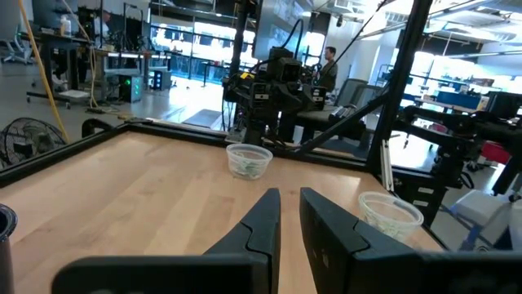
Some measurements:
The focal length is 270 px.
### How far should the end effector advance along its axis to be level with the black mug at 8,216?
9.2 cm

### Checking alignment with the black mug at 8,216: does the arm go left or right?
left

